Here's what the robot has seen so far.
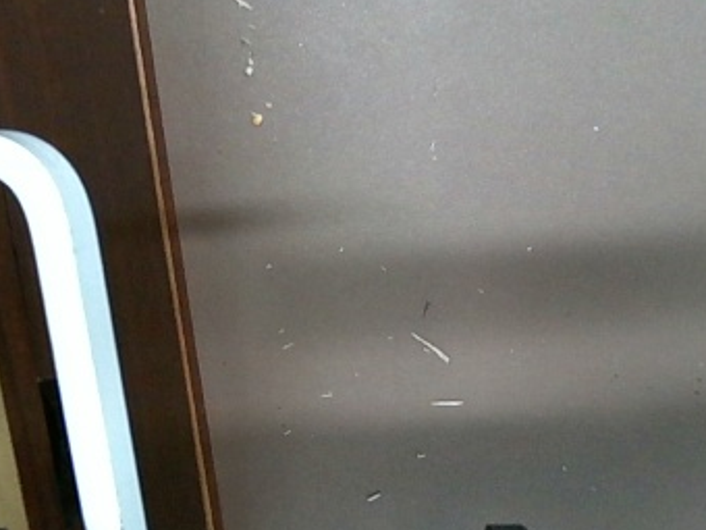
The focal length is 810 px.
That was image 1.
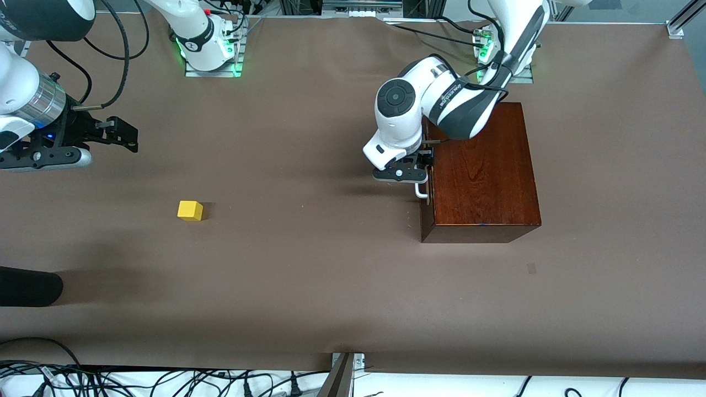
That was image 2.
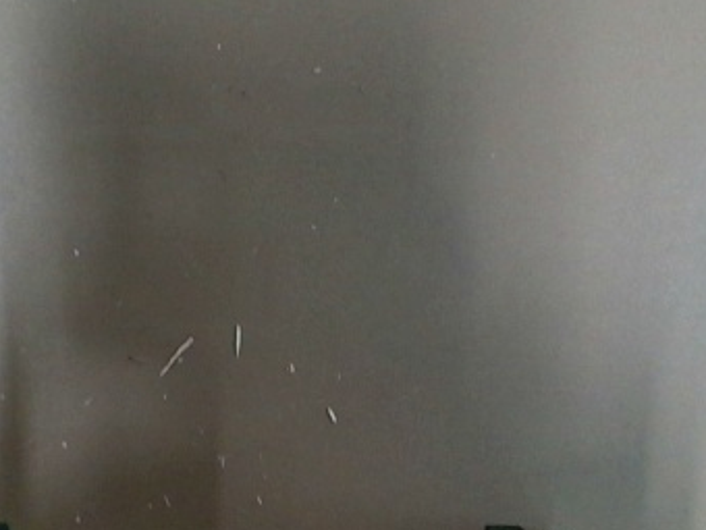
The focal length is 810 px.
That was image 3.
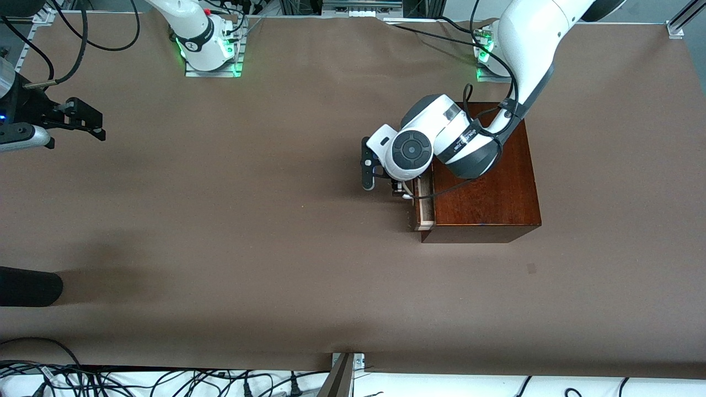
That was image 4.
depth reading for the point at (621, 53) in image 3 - 0.338 meters
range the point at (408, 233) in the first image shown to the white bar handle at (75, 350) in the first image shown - 0.168 meters
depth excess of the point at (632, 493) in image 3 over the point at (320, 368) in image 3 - 0.063 meters
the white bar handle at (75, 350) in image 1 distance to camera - 0.142 meters
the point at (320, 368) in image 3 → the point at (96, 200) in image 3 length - 0.104 meters
